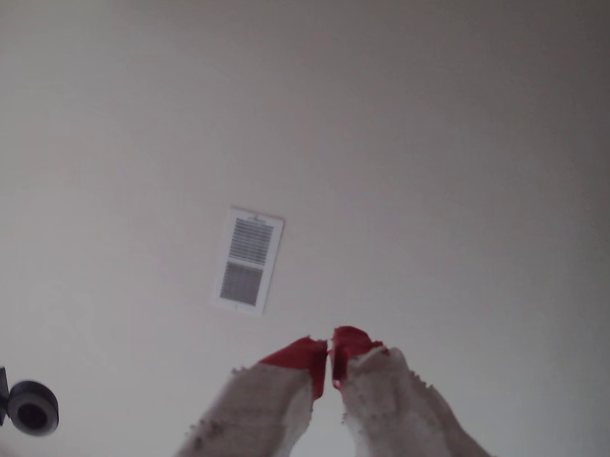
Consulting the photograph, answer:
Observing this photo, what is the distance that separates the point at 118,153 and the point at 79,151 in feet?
0.43

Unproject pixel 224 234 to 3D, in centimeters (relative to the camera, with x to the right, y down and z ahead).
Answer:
(-22.1, 1.7, 142.9)

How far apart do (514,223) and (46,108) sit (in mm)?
1451

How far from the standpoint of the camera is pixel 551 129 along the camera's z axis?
1.39m

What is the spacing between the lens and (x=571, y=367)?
1.44 m

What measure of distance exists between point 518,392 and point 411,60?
1.06m

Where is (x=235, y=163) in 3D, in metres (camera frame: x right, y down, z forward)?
(-0.188, -0.179, 1.414)

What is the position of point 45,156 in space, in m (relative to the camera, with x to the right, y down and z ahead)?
(-0.791, -0.227, 1.417)

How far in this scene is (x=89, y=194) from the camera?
1425mm

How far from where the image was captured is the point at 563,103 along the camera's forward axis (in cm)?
138.1

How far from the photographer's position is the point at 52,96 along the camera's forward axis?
1401mm

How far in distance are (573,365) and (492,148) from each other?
0.77 m

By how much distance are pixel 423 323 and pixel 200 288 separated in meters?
0.64

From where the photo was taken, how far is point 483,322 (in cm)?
143.7

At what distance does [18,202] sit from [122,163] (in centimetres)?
39.1

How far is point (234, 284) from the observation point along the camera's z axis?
4.723ft

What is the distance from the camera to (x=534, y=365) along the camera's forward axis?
144.4cm

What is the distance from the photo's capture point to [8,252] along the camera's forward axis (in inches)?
56.76
